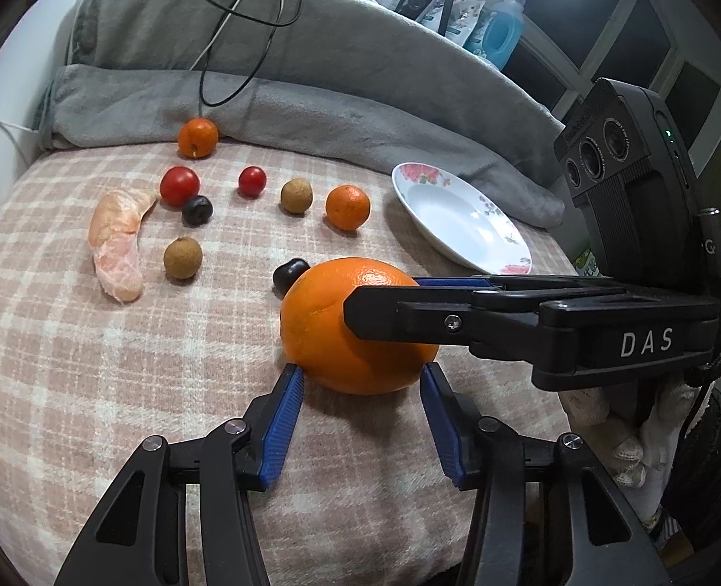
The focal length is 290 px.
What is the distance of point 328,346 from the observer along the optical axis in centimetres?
11.1

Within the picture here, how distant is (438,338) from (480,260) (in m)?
0.232

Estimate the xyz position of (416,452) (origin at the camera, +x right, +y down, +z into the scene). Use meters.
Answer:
(0.031, 0.088, 0.142)

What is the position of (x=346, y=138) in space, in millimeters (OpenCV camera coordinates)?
(-16, -174, 299)

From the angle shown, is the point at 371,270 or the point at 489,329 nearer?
the point at 489,329

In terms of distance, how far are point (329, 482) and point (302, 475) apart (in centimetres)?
1.3

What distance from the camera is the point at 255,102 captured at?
24.3 centimetres

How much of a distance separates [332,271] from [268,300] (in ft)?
0.228

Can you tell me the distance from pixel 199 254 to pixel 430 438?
17.3 centimetres

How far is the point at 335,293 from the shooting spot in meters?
0.113

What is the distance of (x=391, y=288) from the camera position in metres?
0.095

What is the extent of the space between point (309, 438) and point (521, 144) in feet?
1.660

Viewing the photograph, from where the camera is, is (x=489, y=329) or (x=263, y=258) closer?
(x=489, y=329)

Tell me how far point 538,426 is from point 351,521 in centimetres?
16.5

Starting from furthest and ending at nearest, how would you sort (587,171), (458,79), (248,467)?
(458,79), (587,171), (248,467)

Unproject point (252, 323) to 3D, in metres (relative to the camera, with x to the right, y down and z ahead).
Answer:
(-0.061, 0.017, 0.157)

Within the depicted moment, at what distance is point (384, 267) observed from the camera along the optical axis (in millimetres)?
125

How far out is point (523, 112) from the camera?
13.36 inches

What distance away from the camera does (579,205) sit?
0.394 ft

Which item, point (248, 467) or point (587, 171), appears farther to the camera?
point (587, 171)

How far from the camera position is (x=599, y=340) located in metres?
0.050

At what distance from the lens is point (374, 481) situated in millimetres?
124

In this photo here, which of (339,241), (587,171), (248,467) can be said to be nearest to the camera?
(248,467)
